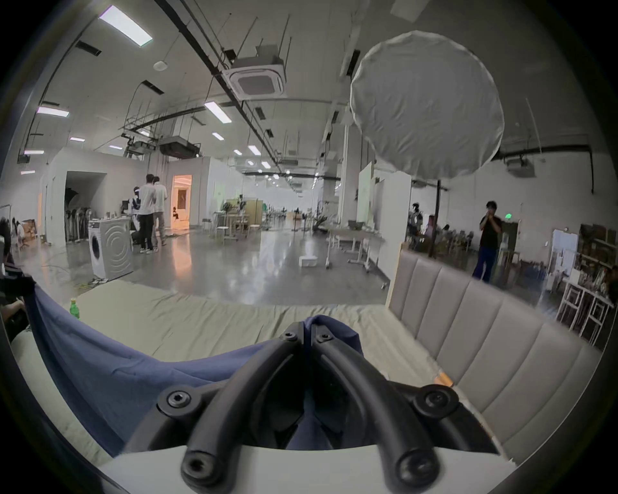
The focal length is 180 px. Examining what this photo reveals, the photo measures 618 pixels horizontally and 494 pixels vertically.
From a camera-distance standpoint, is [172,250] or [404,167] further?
[172,250]

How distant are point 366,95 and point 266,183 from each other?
23.162ft

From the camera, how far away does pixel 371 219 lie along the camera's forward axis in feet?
12.025

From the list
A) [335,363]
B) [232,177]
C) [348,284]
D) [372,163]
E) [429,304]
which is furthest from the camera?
[232,177]

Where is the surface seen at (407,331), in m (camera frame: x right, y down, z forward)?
(0.472, 0.406, 0.742)

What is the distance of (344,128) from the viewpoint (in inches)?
225.49

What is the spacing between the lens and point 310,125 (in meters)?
6.201

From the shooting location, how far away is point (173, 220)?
20.130 feet

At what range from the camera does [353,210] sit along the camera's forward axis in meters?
5.714

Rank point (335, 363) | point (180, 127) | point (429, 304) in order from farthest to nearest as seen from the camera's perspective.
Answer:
point (180, 127), point (429, 304), point (335, 363)

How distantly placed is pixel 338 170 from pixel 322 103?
2.881 m

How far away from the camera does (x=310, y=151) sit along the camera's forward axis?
24.179ft

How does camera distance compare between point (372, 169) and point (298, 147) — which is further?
point (298, 147)

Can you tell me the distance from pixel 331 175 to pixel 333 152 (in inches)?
38.06

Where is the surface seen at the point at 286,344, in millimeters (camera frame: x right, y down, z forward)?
(-11, 48, 81)

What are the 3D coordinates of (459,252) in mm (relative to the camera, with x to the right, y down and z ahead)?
(6187, 237, 5848)

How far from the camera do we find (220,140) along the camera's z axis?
6300mm

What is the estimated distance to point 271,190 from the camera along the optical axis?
7259 millimetres

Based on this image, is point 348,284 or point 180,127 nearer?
point 348,284

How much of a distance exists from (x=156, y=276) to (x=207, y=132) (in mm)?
6535

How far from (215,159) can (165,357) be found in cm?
782.5

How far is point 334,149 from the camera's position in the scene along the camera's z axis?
6.751 metres

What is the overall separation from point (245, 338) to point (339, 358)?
732 mm
